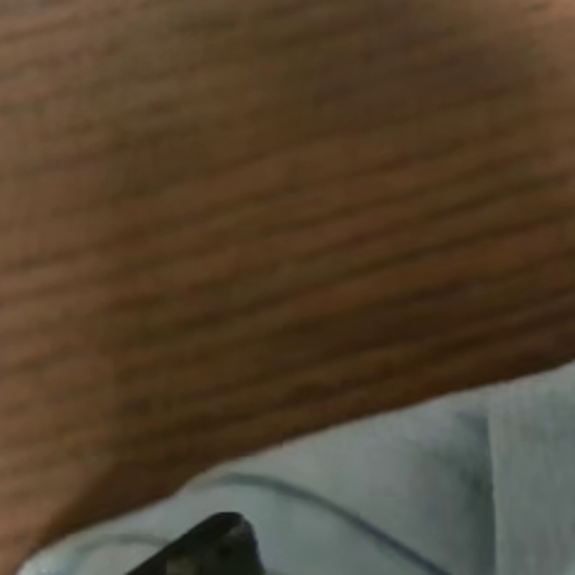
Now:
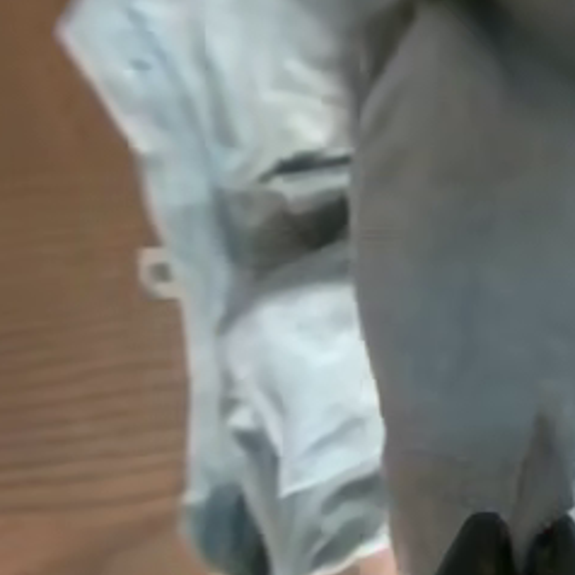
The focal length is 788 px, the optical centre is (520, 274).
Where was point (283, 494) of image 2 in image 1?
out of view
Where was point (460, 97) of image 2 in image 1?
out of view
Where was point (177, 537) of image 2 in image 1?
out of view
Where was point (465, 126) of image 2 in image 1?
out of view
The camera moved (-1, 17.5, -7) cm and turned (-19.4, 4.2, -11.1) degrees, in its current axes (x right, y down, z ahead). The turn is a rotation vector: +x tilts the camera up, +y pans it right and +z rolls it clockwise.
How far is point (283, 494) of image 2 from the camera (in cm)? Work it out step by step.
Same point in image 1: out of view, so can't triangulate
Depth by eye ≈ 26.2 cm
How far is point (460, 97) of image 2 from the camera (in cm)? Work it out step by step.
Same point in image 1: out of view, so can't triangulate
Depth by eye ≈ 23.4 cm
